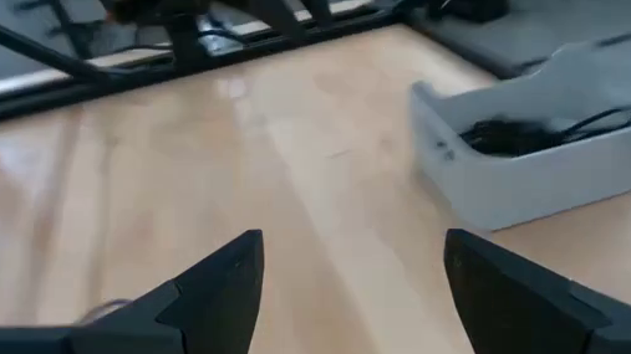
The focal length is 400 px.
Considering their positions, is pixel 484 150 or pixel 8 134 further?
pixel 8 134

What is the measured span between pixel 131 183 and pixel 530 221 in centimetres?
38.7

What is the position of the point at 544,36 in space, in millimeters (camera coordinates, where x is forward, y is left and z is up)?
(2383, -1373, 843)

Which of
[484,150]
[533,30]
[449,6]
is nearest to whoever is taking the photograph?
[484,150]

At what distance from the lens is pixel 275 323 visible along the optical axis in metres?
0.282

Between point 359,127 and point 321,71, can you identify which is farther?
point 321,71

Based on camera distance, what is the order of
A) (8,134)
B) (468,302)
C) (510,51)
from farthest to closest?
(510,51), (8,134), (468,302)

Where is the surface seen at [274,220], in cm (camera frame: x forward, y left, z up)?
(36.1, 3.7, -3.9)

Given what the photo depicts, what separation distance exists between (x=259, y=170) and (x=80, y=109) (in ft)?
1.102

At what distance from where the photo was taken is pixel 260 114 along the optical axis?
0.506m

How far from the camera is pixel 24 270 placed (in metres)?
0.348

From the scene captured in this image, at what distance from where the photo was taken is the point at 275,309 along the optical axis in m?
0.291

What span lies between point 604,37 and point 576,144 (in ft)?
8.520

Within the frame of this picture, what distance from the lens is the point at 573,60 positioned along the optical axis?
1.298ft

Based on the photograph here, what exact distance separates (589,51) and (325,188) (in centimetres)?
28.8

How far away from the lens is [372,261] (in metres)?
0.314

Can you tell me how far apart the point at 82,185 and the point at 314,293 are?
297mm

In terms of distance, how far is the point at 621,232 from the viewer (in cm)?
30.7

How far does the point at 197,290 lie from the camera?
0.226 ft

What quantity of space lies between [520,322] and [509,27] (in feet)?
9.563

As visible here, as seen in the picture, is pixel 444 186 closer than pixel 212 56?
Yes

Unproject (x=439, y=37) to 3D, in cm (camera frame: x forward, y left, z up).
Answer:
(59.9, -18.7, 20.9)

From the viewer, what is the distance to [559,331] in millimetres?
63
